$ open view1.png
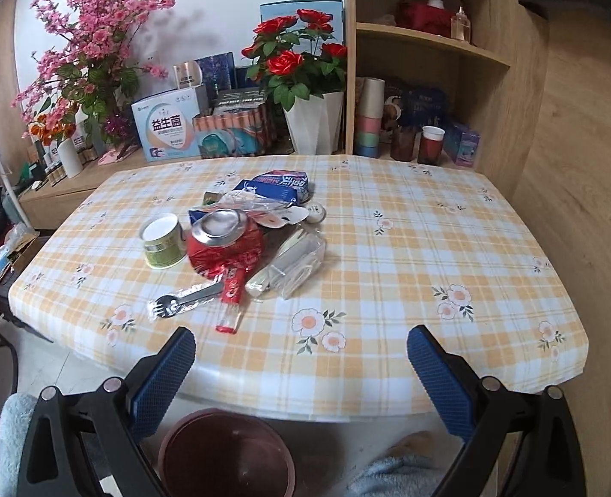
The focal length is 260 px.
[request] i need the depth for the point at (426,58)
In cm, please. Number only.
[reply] 67.5
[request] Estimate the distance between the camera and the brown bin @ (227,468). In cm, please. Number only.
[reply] 47.5
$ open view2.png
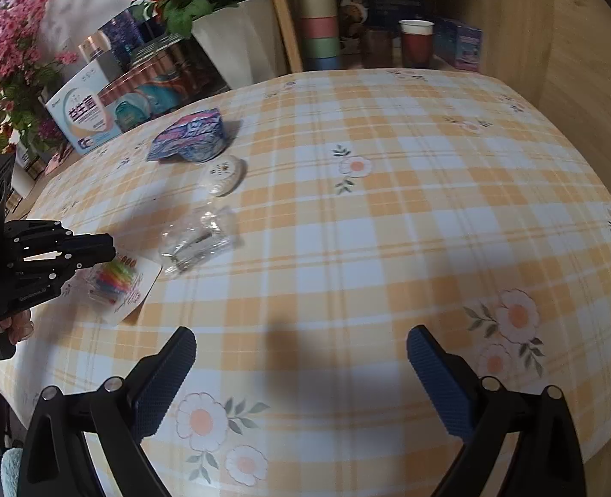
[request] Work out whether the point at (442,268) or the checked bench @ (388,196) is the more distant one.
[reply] checked bench @ (388,196)
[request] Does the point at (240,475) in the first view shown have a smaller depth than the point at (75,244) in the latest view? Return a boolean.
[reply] False
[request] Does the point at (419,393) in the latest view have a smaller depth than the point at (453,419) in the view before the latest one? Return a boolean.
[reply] False
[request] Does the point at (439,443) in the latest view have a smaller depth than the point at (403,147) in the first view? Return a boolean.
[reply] True
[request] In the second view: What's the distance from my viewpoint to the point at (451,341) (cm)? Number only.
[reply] 13.2
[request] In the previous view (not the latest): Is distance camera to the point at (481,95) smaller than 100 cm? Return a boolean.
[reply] True
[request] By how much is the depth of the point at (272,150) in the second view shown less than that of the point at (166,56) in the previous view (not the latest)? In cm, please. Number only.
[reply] 51.3
